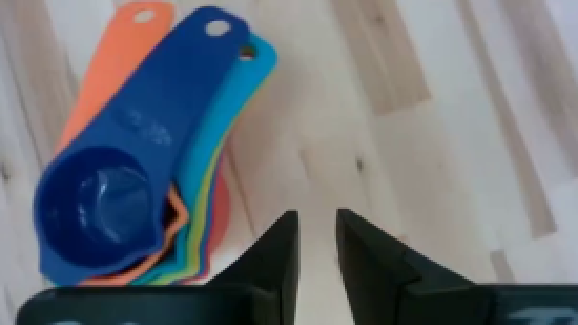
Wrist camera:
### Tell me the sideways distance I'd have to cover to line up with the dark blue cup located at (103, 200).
left 9 cm

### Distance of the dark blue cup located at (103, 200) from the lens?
14 cm

